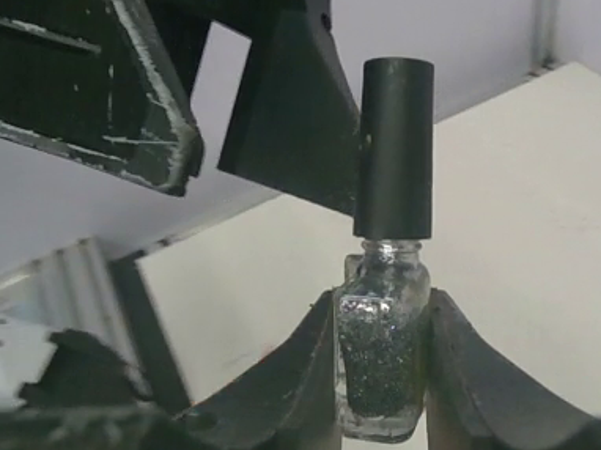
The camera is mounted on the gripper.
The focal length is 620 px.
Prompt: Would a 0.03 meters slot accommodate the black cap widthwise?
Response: Yes.

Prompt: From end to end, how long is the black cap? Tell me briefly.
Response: That's around 0.04 meters.

